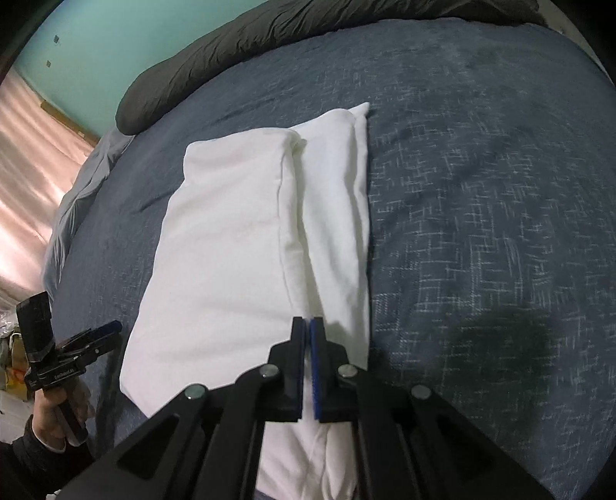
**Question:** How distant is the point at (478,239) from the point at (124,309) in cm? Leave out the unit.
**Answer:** 41

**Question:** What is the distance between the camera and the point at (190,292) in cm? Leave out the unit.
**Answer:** 18

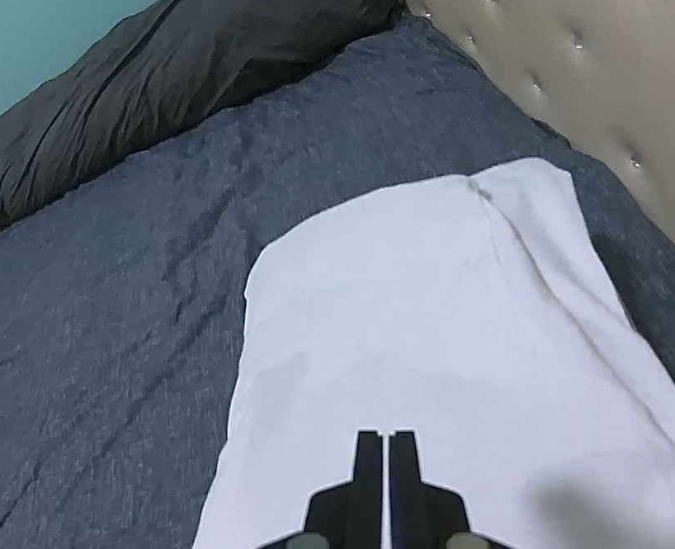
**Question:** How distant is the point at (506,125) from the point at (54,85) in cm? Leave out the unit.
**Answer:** 92

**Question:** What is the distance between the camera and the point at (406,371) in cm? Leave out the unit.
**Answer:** 24

